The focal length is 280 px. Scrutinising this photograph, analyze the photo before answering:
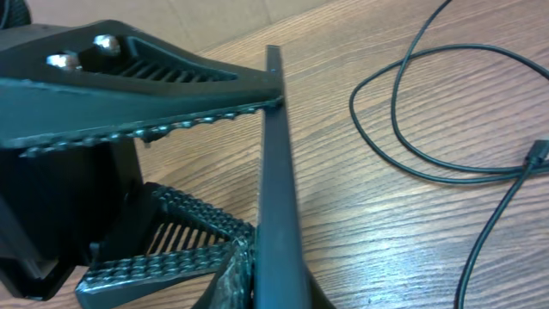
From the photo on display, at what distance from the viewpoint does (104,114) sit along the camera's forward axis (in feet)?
0.239

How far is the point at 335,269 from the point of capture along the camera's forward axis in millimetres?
241

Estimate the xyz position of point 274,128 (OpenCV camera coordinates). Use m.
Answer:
(0.000, -0.008, 0.083)

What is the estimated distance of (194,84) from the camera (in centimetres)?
8.4

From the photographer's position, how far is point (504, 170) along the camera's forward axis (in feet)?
0.792

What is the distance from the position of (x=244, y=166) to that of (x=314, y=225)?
112mm

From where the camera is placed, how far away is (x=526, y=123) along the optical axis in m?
0.262

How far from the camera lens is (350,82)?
1.180 ft

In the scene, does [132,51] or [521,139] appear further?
[521,139]

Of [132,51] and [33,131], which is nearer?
[33,131]

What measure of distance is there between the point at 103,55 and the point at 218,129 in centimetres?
29.3

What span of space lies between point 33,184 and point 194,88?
0.063 metres

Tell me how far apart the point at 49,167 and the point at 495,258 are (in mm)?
283

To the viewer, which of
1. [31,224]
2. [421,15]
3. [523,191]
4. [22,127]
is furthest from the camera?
[421,15]

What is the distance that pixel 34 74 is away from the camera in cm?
6.7

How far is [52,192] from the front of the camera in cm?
9.7

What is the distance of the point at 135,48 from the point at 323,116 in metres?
0.266

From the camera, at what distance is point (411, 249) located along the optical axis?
23.3 centimetres

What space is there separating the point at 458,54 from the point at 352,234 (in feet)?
0.840

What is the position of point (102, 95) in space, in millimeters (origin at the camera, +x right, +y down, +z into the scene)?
(-44, -15, 71)

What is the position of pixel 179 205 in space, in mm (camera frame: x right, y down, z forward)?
(-52, 28, 153)

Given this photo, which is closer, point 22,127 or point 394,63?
point 22,127

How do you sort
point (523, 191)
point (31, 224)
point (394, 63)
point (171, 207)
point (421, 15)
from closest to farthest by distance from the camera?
point (31, 224)
point (171, 207)
point (523, 191)
point (394, 63)
point (421, 15)
